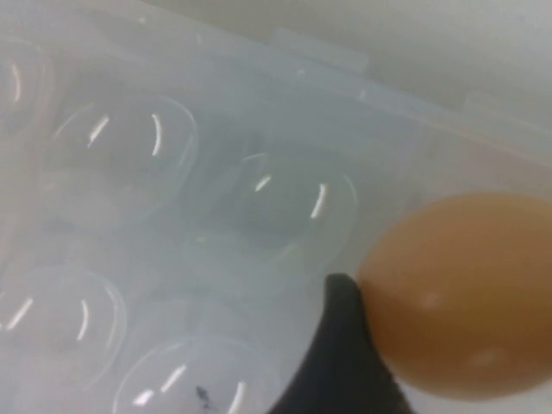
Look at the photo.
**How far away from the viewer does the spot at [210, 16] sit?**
6.0 inches

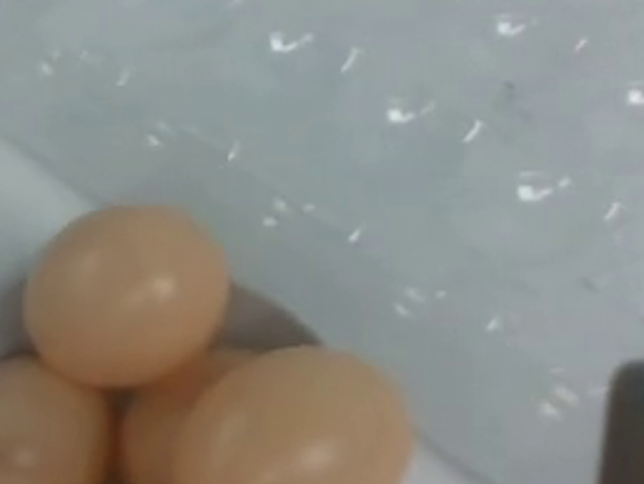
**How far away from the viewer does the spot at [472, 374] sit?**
16.1 inches

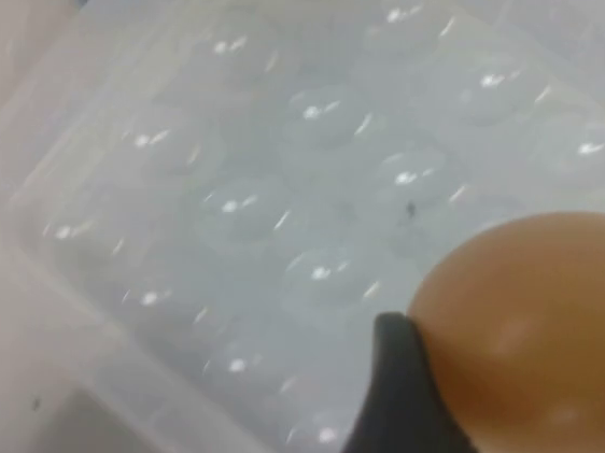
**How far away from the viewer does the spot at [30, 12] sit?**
12.0 inches

